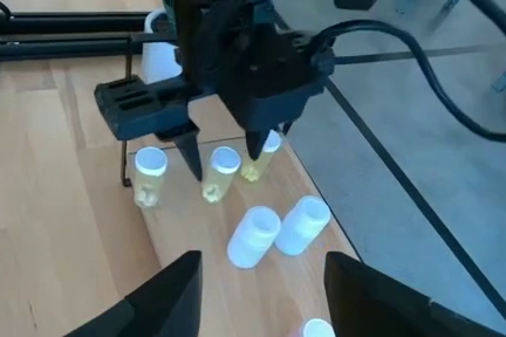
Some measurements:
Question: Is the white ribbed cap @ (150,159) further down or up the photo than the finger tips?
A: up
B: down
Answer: A

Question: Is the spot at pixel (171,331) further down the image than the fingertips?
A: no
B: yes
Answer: B

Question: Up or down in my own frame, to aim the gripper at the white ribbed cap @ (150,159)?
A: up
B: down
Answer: B

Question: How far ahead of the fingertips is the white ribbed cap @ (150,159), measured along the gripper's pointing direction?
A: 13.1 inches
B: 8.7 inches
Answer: B

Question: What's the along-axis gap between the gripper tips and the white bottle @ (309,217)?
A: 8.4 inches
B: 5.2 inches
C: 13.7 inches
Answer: A

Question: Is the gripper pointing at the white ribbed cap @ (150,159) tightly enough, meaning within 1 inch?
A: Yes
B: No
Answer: B

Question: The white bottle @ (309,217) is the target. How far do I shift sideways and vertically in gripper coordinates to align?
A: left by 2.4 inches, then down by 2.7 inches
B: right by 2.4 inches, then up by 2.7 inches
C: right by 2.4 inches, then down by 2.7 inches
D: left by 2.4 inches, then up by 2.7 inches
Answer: C

